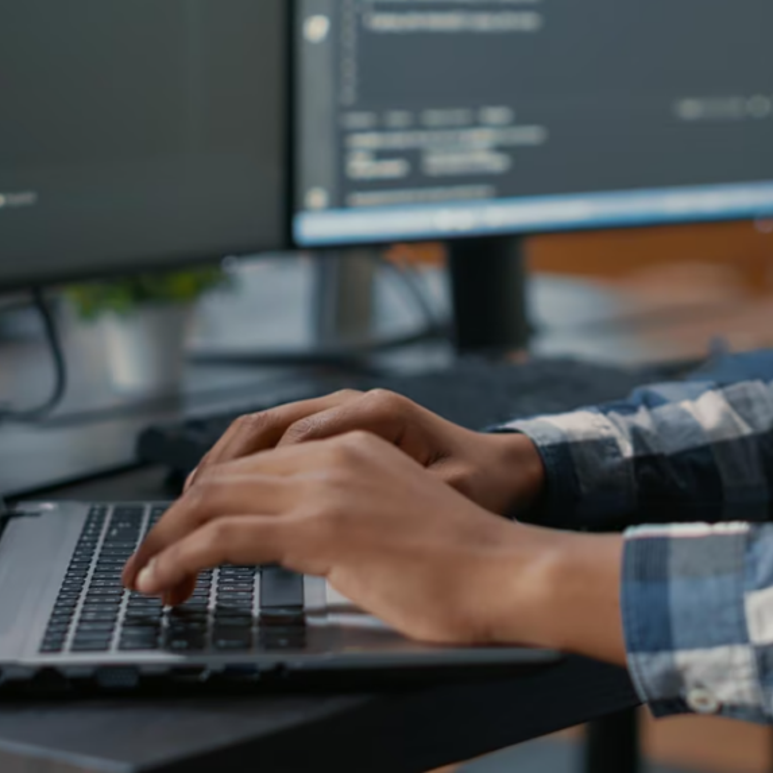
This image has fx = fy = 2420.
Need depth of the laptop keyboard at (159,627) from the camera. (in feet)
3.2 feet

Quick check: how far is the laptop keyboard at (159,627) from the keyboard on desk at (439,397)? (in feet)
1.3 feet

Depth estimate for the keyboard on desk at (439,397), please. (in feet)
4.4 feet

Figure out the depth difference between the spot at (690,97) and the closer spot at (507,664)
(in feet)
2.4 feet

depth of the spot at (130,177)
(in feet)
4.6 feet

